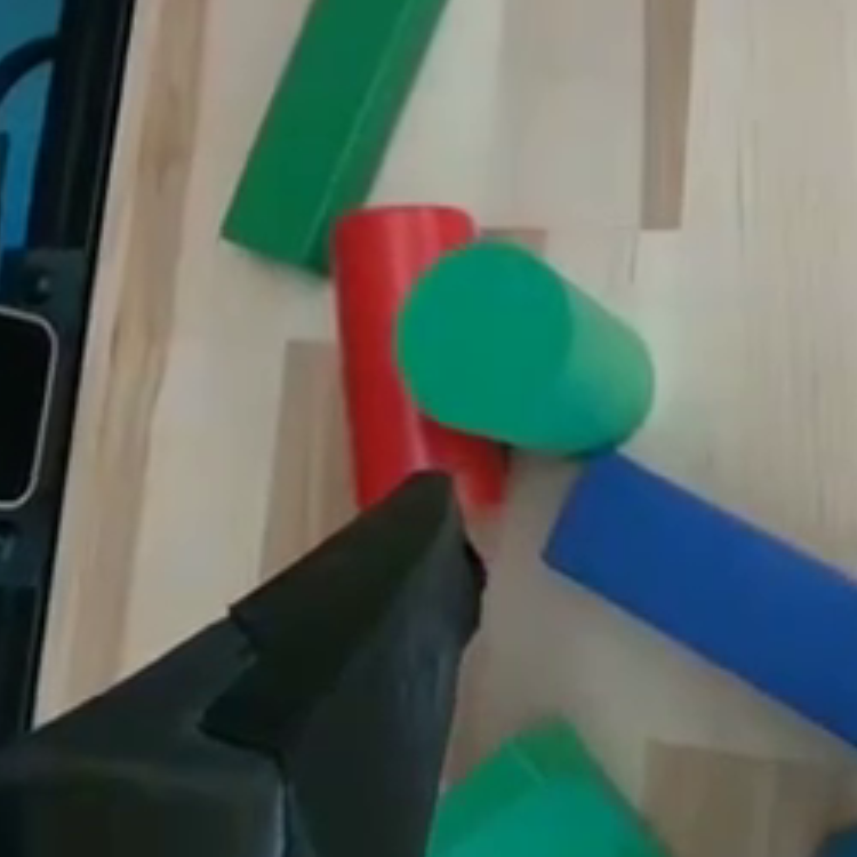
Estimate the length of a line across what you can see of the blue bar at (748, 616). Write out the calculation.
Actual span ≈ 2.5 cm
Edge pixels: (719, 666), (791, 545)
Span in pixels = √((791 − 719)² + (666 − 545)²) = 141 px
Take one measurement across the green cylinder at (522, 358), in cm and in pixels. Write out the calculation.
Actual span ≈ 2.7 cm
Edge pixels: (465, 434), (576, 290)
Span in pixels = √((576 − 465)² + (434 − 290)²) = 182 px
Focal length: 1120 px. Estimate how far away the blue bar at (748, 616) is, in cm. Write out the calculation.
Distance = focal length × actual span ÷ span in pixels = 1120 × 2.5 ÷ 141 = 19.9 cm
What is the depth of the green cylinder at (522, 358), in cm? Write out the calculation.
Distance = focal length × actual span ÷ span in pixels = 1120 × 2.7 ÷ 182 = 16.6 cm
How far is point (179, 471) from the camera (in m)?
0.250
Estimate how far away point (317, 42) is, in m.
0.242
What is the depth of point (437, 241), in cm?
21.6
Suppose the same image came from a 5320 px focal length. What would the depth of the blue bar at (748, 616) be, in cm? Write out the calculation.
Distance = focal length × actual span ÷ span in pixels = 5320 × 2.5 ÷ 141 = 94.3 cm
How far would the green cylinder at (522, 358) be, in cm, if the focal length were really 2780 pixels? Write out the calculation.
Distance = focal length × actual span ÷ span in pixels = 2780 × 2.7 ÷ 182 = 41.2 cm
